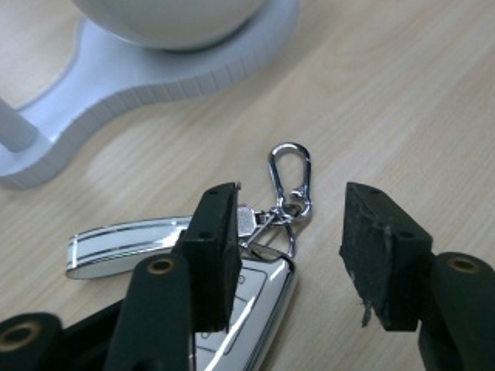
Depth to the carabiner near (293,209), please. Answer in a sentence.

Along the camera's viewing axis, the carabiner near (293,209) is 15.6 centimeters out.

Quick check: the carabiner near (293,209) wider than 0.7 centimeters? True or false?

True.

